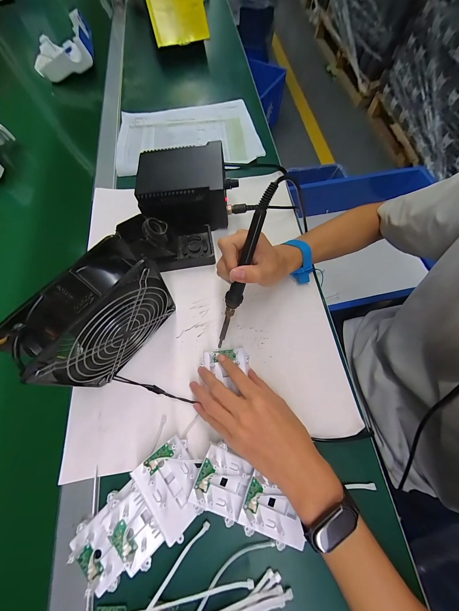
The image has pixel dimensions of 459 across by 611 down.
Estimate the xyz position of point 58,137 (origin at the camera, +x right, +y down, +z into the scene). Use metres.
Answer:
(-0.780, -0.766, 1.013)

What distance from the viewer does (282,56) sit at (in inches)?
59.24

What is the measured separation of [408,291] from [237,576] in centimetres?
60.3

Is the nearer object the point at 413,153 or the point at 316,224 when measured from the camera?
the point at 316,224

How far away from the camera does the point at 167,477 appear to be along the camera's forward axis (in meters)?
0.255

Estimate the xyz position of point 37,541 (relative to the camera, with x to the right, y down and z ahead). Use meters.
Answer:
(-0.455, 0.559, 0.528)

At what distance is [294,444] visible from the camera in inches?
9.11

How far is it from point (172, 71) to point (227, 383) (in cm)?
82.1

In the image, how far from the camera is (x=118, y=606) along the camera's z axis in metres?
0.230

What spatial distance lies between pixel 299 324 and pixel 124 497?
0.312m

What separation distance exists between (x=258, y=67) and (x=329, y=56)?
66.7 cm

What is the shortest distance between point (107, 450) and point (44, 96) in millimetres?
1353

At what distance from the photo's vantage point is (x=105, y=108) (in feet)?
1.970

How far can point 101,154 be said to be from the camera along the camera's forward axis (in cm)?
65.8

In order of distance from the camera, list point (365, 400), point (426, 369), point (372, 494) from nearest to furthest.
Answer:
1. point (372, 494)
2. point (426, 369)
3. point (365, 400)

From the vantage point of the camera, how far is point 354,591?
0.200 meters

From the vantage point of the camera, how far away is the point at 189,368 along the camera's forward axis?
323 millimetres

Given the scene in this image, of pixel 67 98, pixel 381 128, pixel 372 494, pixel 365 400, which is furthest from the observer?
pixel 381 128

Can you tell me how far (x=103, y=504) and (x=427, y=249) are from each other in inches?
20.90

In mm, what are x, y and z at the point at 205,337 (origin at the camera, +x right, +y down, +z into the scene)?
(-36, 49, 343)

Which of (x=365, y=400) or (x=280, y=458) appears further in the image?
(x=365, y=400)

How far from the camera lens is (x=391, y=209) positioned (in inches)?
13.93

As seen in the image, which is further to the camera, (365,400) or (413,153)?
(413,153)
